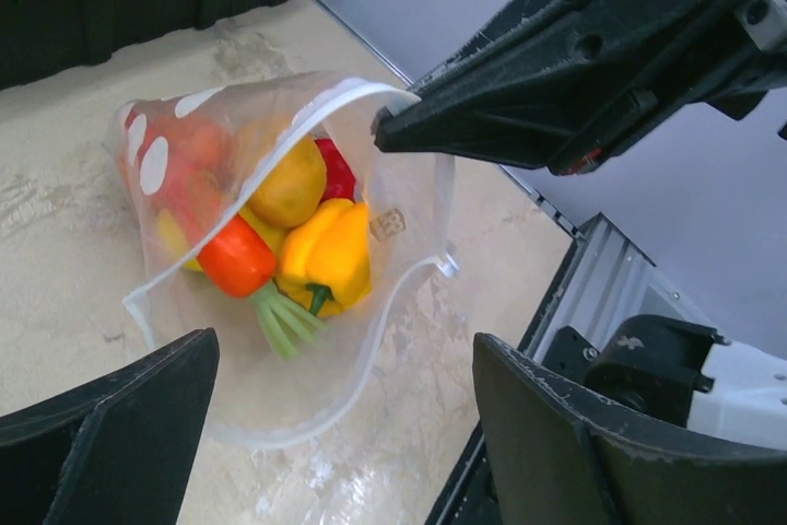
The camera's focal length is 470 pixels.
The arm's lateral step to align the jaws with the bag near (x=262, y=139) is 3.2 cm to the left.
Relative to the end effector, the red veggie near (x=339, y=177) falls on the left.
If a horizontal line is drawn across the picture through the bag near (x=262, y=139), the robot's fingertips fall below it.
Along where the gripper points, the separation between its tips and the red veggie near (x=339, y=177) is 20.1 cm.
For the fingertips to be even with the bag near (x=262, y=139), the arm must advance 7.5 cm.
